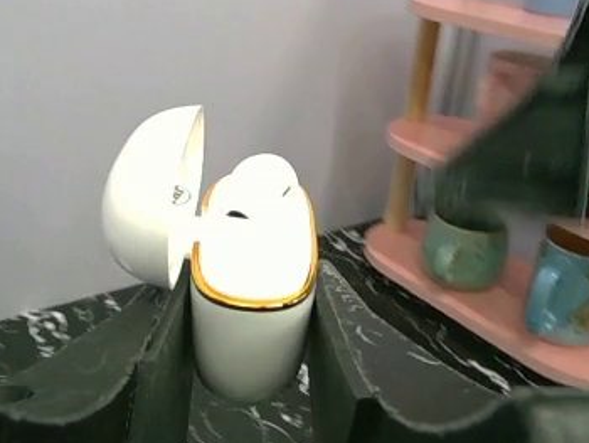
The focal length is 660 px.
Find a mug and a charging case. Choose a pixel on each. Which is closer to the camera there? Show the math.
Mug: at (576, 272), depth ≈ 67.8 cm
Charging case: at (246, 234), depth ≈ 12.1 cm
Depths: 12.1 < 67.8
Closer: charging case
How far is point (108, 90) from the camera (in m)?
0.704
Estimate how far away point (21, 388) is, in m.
0.075
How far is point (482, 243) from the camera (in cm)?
77.8
